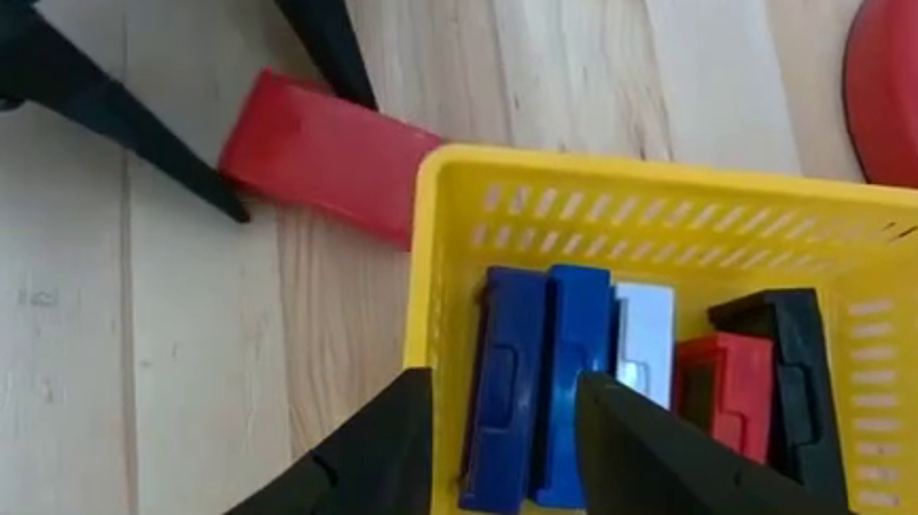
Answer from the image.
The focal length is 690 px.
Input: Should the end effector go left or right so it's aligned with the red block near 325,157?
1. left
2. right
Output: 1
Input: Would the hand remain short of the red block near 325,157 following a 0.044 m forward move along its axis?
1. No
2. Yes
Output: 2
